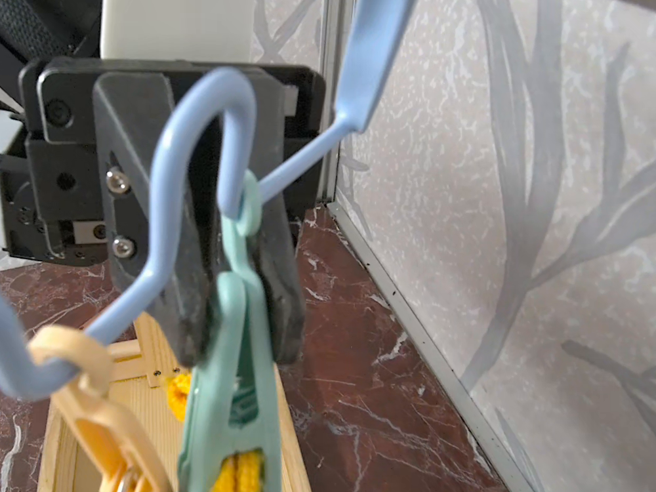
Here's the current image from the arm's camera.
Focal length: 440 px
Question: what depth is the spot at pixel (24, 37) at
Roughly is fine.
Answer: ~17 cm

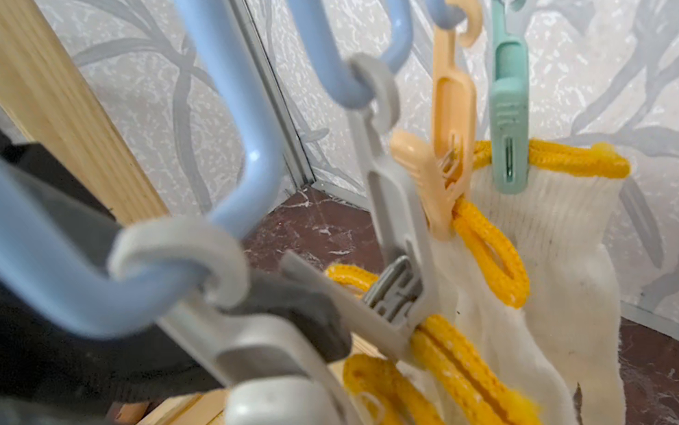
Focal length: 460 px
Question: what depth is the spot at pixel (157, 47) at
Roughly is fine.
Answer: ~70 cm

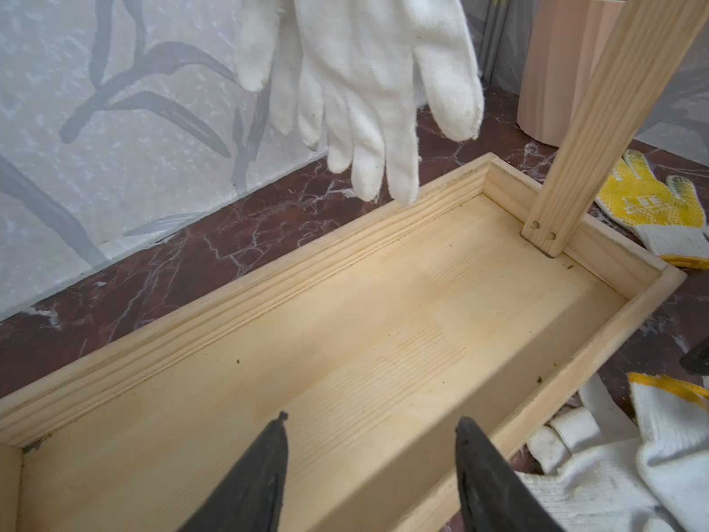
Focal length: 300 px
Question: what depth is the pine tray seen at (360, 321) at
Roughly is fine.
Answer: ~31 cm

